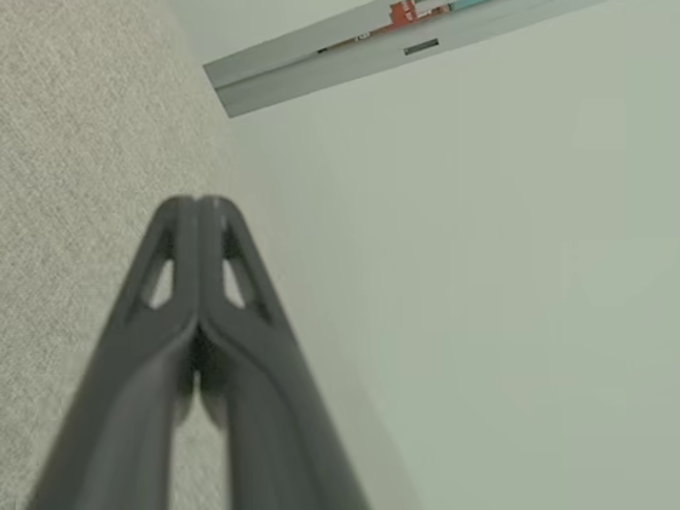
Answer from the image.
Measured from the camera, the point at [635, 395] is 107.9 centimetres away.
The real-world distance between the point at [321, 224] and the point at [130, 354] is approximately 82.3 centimetres.
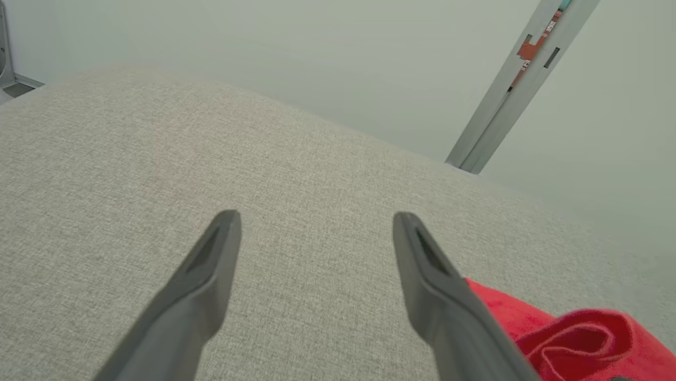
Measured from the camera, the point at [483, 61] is 68.5 centimetres away.
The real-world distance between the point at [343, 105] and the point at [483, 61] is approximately 25.4 centimetres.
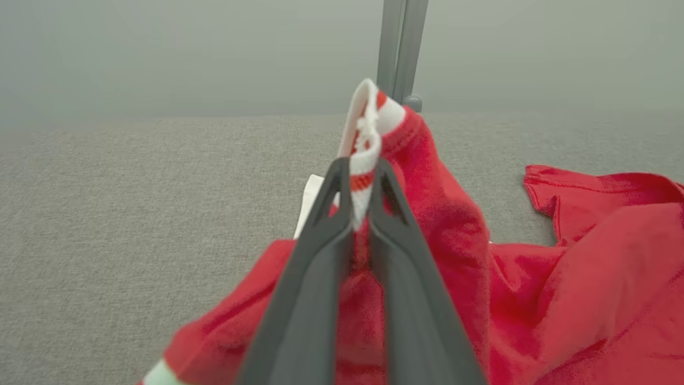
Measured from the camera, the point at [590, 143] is 39.7 centimetres away.
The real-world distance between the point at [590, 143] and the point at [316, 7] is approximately 45.8 centimetres.
